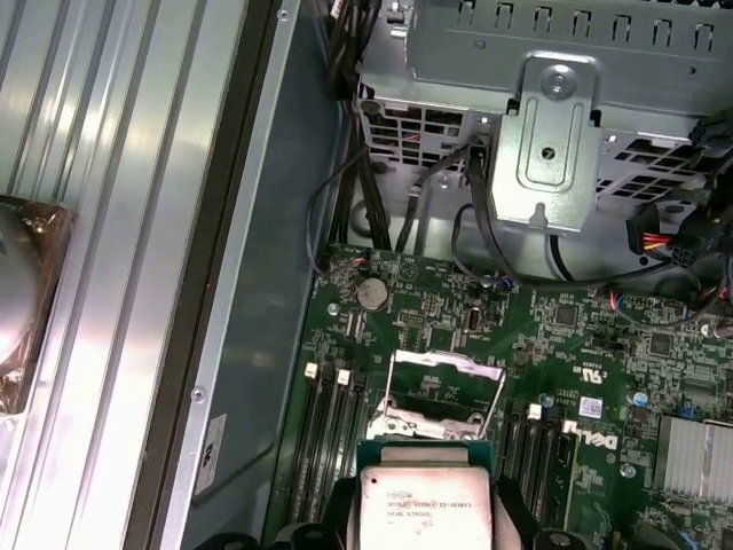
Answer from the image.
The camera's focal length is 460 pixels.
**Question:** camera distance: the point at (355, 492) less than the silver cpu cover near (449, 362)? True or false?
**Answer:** True

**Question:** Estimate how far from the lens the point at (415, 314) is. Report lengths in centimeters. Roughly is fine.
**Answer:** 29 centimeters

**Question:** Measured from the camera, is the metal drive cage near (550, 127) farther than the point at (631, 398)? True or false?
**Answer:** False

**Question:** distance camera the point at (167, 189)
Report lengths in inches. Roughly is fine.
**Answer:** 13 inches

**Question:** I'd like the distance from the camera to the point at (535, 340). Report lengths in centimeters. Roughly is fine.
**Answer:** 29 centimeters

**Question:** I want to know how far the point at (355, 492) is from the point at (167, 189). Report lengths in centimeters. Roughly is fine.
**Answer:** 28 centimeters

